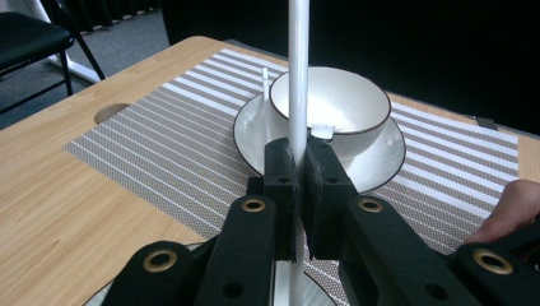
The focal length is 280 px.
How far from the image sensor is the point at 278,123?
9.90 inches

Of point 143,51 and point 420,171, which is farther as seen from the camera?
point 143,51

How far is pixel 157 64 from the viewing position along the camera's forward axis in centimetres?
44.6

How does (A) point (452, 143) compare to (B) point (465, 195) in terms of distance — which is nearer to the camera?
(B) point (465, 195)

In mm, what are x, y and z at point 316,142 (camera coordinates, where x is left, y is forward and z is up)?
(-19, 111, 5)

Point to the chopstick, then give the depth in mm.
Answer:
[298,69], 97 mm

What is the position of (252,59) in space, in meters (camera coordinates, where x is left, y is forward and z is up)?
(0.029, 0.468, 0.160)

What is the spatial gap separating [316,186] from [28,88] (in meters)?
1.852

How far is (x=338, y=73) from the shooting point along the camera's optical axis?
0.302 m

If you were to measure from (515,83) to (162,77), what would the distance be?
1.203m

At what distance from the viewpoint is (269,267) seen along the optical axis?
0.178 feet

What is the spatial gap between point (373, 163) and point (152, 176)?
0.752 feet

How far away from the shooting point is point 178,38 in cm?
135.3

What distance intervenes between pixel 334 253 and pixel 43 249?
25.5 cm

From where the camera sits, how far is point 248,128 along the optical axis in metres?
0.313

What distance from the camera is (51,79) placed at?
147.5 cm

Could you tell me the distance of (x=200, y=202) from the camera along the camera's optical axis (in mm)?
263

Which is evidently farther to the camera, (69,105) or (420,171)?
(69,105)
